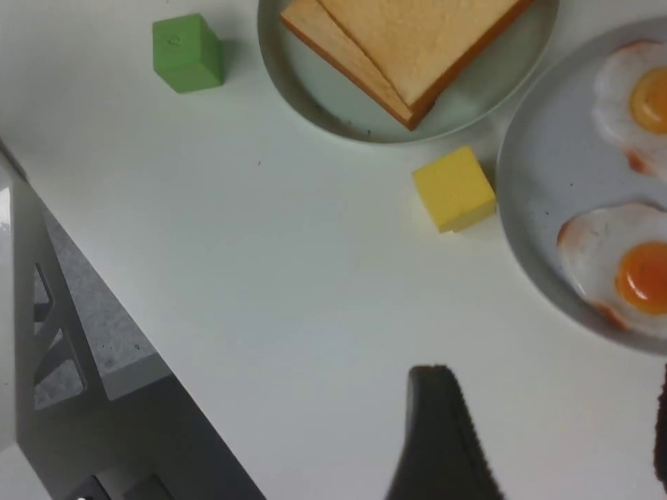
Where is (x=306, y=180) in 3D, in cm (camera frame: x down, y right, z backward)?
(-4.6, -1.8, -41.1)

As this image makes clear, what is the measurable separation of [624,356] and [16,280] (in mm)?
414

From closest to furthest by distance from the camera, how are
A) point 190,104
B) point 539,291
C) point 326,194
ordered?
1. point 539,291
2. point 326,194
3. point 190,104

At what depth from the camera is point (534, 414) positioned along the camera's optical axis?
0.35m

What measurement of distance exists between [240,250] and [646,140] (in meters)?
0.25

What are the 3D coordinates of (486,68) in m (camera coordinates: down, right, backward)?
(-0.112, 0.094, -0.396)

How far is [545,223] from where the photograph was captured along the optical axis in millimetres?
370

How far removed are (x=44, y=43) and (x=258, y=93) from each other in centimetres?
18.8

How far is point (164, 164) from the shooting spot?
43.8 cm

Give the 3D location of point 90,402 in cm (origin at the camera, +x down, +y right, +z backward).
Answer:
(14.0, -22.2, -56.7)

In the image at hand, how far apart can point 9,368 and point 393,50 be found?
365 millimetres

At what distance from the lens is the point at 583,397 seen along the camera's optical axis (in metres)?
0.35

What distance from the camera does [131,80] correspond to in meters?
0.46

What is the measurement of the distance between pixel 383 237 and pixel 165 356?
163mm

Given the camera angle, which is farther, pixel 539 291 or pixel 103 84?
pixel 103 84

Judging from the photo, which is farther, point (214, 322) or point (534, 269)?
point (214, 322)

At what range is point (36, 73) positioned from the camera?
1.575ft

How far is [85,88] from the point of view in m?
0.47

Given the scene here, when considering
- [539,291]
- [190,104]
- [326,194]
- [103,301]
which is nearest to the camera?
[539,291]

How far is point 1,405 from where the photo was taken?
476 millimetres

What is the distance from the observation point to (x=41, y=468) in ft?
1.60

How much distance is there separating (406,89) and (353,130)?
0.141 feet
